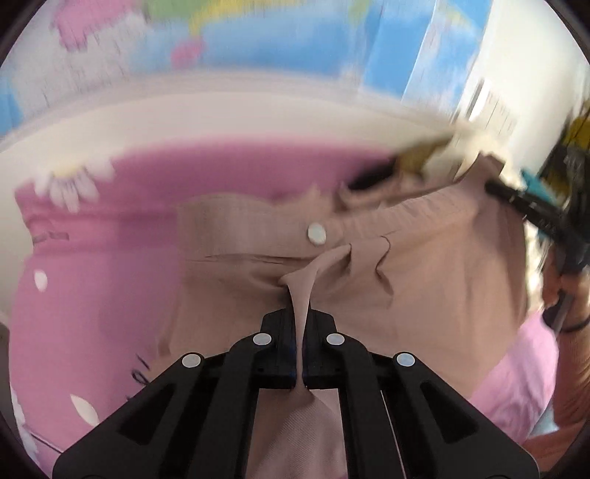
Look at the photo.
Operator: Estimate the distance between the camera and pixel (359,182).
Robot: ~34.2 centimetres.
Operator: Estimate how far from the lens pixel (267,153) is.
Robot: ~26.2 centimetres.
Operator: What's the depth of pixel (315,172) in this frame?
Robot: ~30.4 centimetres.
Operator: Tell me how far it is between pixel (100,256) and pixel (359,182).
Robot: ~37.6 centimetres.
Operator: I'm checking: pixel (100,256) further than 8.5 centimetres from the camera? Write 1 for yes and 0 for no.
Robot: 1
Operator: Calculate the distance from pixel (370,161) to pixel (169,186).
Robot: ~28.0 centimetres.
